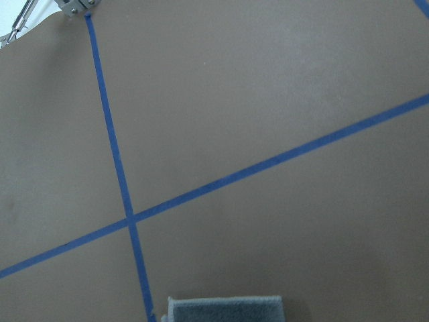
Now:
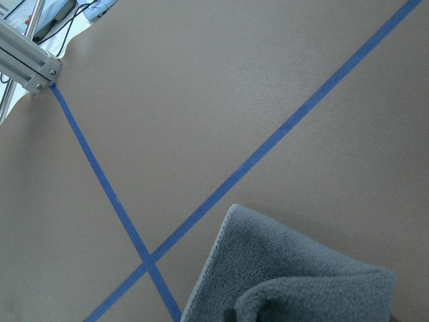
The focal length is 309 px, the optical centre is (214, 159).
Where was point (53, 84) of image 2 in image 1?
[89, 15]
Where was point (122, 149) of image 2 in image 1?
[135, 113]
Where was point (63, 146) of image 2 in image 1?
[84, 84]
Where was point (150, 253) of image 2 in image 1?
[134, 213]
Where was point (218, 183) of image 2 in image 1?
[204, 181]
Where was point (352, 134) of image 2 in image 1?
[318, 190]
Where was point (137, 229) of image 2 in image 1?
[129, 189]
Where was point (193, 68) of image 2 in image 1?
[220, 65]
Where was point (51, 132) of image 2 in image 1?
[76, 64]
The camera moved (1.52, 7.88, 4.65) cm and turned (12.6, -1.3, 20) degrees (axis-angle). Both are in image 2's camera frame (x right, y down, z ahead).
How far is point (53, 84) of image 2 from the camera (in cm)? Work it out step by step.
Match in image 1: (89, 15)
Lens distortion: small
Without the rotation = (89, 15) rotated by (-12.6, 1.3, -20) degrees = (76, 136)
Shift in y = 136 - 84 = 52 px
Pixels from centre = 136 - 159 = -23 px
Depth = (focal length * move down - pixels from centre * move ahead) / shift = (309 * 7.88 - (-23) * 4.65) / 52 = (2434.92 - (-106.95)) / 52 = 2541.87 / 52 = 48.9 cm
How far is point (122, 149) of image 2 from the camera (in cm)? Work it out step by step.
Match in image 1: (135, 113)
Lens distortion: small
Without the rotation = (135, 113) rotated by (-12.6, 1.3, -20) degrees = (143, 208)
Shift in y = 208 - 149 = 59 px
Pixels from centre = 208 - 159 = 49 px
Depth = (focal length * move down - pixels from centre * move ahead) / shift = (309 * 7.88 - 49 * 4.65) / 59 = (2434.92 - 227.85) / 59 = 2207.07 / 59 = 37.4 cm
